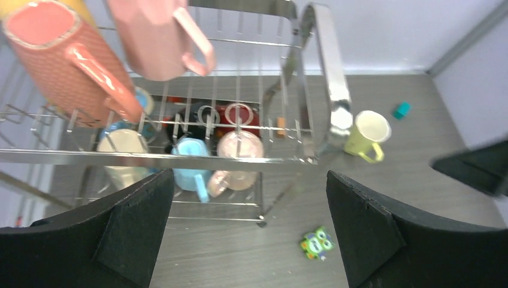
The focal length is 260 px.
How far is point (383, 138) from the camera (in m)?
0.60
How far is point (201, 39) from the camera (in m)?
0.27
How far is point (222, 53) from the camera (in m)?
0.72
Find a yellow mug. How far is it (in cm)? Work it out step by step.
Location: (371, 131)
Opposite edges: (362, 157), (378, 114)
Size in pixels = √((378 - 362)² + (157 - 114)²) = 46 px
True size ≈ 11.3 cm
Distance = focal length × true size / size in pixels = 260 × 11.3 / 46 = 63.9 cm
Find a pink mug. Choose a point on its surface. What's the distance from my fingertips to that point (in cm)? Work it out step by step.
Where the fingertips would meet: pixel (249, 176), depth ≈ 14.9 cm
Pink mug: pixel (69, 60), depth ≈ 20.6 cm
Forward = object depth - fingertip depth = 20.6 - 14.9 = 5.7 cm
Right of the fingertips ≈ -14.5 cm
Down from the fingertips ≈ -8.6 cm
Straight-line distance = √(forward² + right² + down²) = √(5.7² + (-14.5)² + (-8.6)²) = 17.8 cm
